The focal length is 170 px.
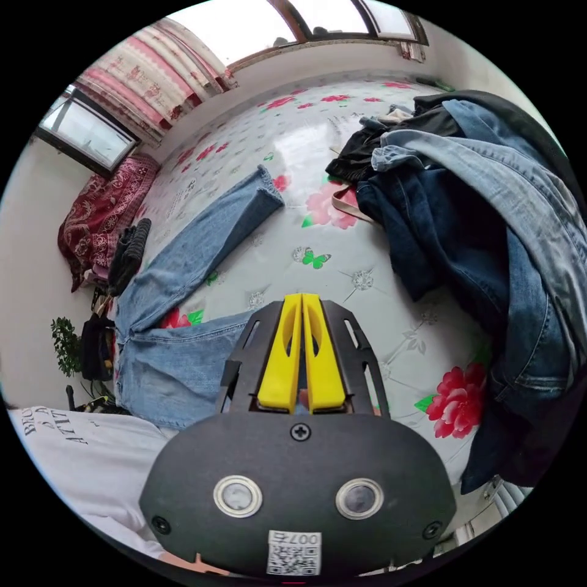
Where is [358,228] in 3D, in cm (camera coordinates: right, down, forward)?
(11.8, -13.2, 29.0)

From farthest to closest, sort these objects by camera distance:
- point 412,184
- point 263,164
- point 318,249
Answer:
point 263,164 > point 318,249 > point 412,184

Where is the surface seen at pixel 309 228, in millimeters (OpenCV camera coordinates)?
(29, -141, 326)

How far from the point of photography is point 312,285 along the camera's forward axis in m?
0.296

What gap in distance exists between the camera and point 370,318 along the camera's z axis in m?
0.250

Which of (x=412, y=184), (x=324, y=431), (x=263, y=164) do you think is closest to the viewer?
(x=324, y=431)

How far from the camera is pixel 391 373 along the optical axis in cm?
21.9

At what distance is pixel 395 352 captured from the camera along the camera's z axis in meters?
0.226

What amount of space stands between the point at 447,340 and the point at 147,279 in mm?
881

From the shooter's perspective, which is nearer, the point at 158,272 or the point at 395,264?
the point at 395,264

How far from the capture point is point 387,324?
0.239 meters

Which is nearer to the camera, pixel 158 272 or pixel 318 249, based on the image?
pixel 318 249

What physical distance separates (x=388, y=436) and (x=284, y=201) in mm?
429

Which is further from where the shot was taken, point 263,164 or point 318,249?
point 263,164

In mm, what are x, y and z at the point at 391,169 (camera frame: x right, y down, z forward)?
(149, -200, 194)

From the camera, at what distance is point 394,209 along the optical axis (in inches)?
8.05

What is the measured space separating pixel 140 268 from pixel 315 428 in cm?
96.7

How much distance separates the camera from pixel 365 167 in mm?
269

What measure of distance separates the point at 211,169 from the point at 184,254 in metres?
0.444

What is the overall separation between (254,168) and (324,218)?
349 mm

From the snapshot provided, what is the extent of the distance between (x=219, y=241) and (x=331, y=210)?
11.36 inches

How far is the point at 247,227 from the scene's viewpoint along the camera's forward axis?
35.9 centimetres

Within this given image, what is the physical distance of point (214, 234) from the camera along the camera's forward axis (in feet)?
1.405
